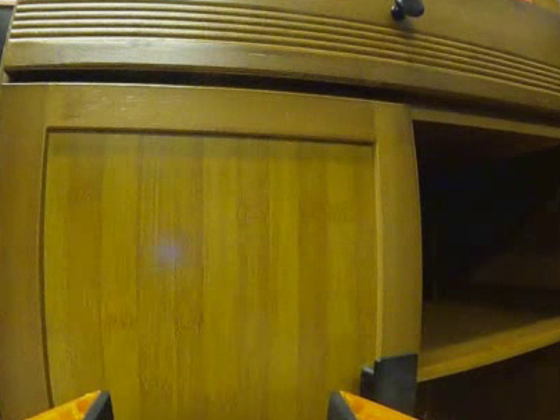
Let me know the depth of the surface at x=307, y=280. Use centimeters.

26.8

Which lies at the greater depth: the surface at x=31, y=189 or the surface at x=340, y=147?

surface at x=340, y=147

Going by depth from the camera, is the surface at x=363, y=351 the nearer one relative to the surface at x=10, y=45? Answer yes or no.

no

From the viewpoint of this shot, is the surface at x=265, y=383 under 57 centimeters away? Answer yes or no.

yes

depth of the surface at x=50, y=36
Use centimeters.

23.0

